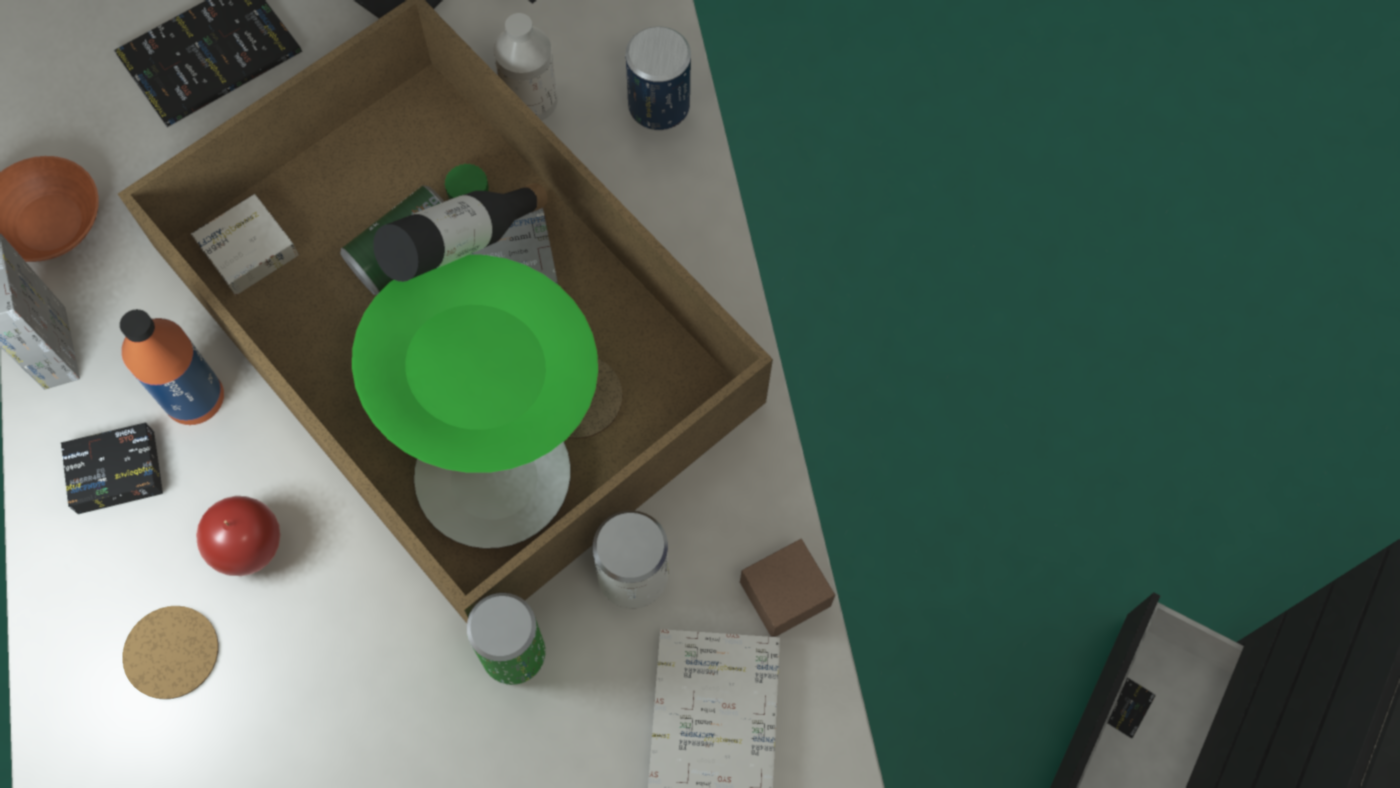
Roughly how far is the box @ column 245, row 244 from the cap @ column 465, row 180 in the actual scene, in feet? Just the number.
0.8

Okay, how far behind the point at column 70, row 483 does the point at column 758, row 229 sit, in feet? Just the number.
4.0

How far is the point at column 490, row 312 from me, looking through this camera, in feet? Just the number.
5.1

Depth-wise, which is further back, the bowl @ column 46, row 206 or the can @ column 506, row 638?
bowl

